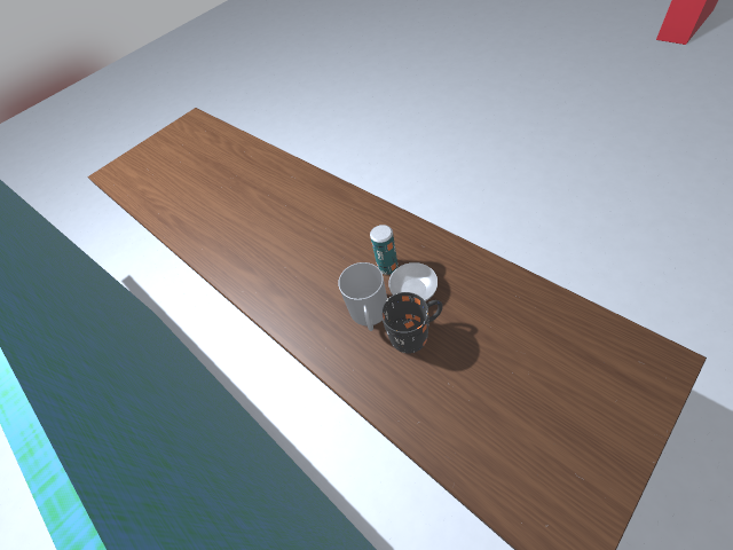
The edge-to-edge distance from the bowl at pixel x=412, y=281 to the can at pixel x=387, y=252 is 1.3 centimetres.
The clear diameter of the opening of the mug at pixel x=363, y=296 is 9.4 centimetres.
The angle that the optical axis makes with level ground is 53 deg.
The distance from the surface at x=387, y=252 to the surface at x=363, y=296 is 12.6 centimetres.
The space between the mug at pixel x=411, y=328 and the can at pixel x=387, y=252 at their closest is 13.0 centimetres.
